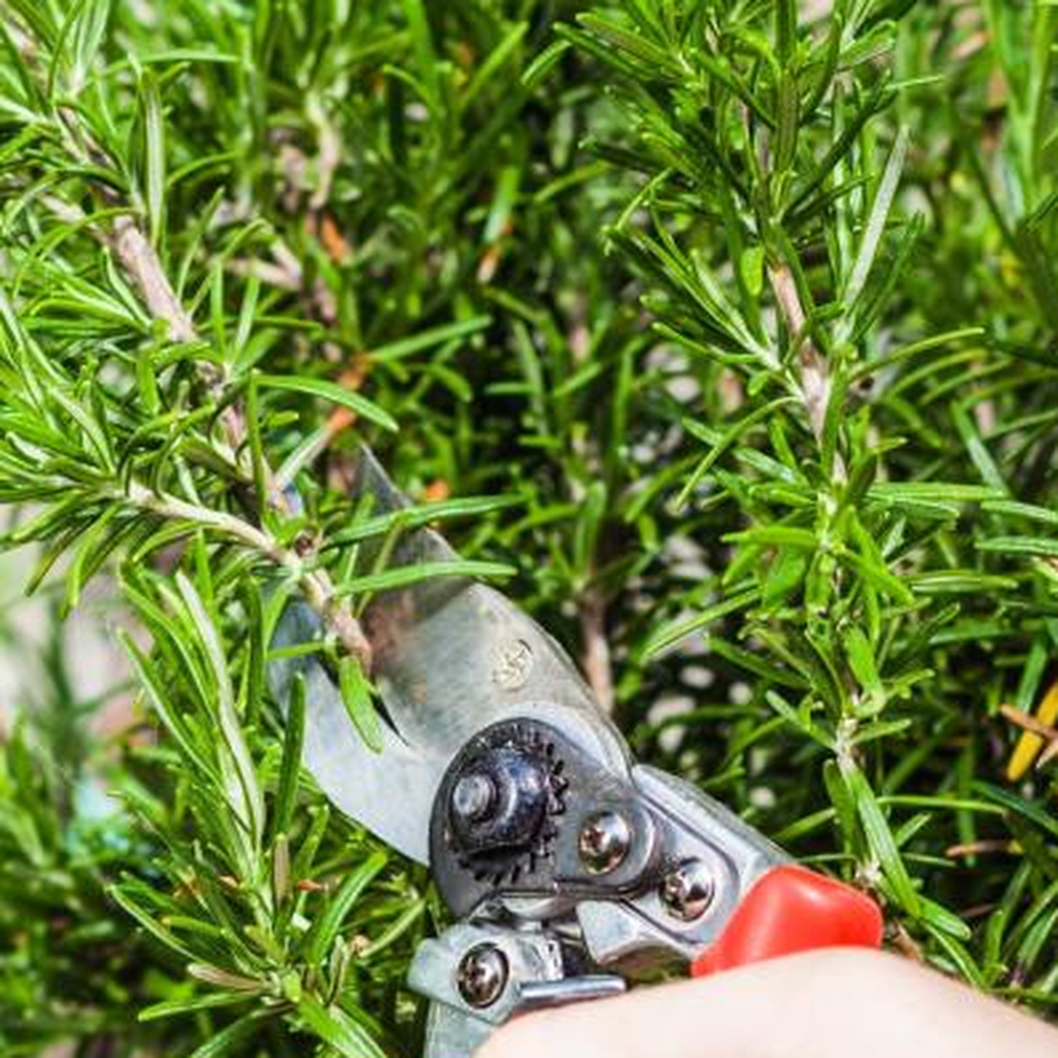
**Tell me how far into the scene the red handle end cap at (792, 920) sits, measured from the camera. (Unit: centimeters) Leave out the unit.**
49.4

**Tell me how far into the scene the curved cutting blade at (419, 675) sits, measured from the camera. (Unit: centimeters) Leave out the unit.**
53.0

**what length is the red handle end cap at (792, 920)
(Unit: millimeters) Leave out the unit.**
23

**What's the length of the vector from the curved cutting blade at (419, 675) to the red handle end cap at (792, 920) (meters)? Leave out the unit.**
0.063

